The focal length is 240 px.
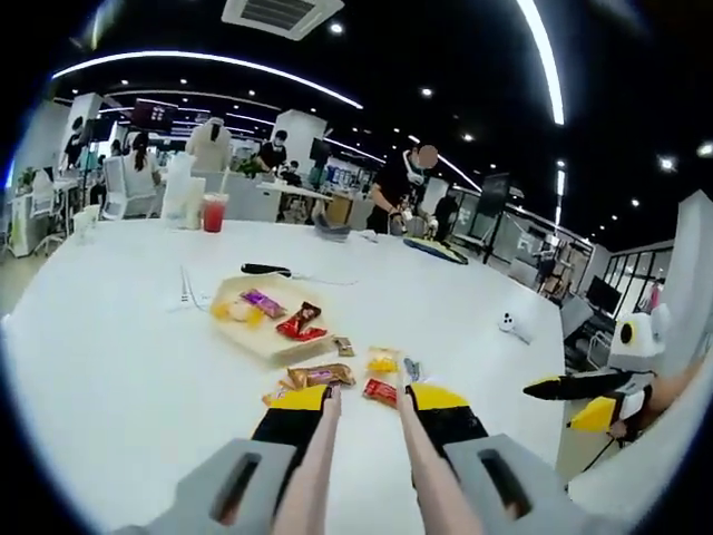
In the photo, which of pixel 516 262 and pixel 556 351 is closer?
pixel 556 351

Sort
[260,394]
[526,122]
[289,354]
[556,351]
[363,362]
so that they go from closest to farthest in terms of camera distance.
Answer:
[260,394]
[289,354]
[363,362]
[556,351]
[526,122]

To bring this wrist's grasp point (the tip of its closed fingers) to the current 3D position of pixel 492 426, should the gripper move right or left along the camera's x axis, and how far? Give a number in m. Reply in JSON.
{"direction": "right", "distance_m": 0.197}

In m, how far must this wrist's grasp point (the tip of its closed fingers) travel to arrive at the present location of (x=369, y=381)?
0.201

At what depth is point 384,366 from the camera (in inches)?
12.51

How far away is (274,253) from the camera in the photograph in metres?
0.648

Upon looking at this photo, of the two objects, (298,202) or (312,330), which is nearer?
(312,330)

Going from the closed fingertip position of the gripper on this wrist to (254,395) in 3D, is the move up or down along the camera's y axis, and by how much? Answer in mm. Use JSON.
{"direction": "down", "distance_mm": 88}

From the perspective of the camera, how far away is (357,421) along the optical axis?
0.239 meters

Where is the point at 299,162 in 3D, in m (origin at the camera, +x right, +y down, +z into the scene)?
(-1.504, -2.657, 4.879)

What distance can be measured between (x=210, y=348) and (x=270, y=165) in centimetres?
390.4

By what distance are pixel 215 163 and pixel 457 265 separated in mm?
2197

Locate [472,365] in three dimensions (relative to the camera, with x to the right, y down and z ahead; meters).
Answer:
(0.217, 0.176, 0.408)

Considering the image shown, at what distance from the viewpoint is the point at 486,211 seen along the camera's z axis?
1.883m

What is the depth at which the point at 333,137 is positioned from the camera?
534.5 cm

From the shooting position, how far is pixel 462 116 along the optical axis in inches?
123.80

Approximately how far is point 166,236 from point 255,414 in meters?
0.633

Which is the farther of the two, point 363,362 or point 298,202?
point 298,202

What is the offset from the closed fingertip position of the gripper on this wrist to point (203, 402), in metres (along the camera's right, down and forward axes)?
(-0.174, 0.089, 0.062)

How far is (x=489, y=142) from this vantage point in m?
3.605

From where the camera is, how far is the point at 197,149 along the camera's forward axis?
1496 millimetres

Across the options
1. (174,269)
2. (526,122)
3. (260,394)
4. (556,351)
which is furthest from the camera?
(526,122)

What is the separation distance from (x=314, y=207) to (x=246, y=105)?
3529mm

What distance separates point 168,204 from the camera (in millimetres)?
539

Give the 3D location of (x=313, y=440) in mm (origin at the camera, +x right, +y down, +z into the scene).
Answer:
(-17, 55, 63)

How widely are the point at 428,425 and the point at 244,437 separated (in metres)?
0.208

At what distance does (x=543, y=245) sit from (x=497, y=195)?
14.353 feet
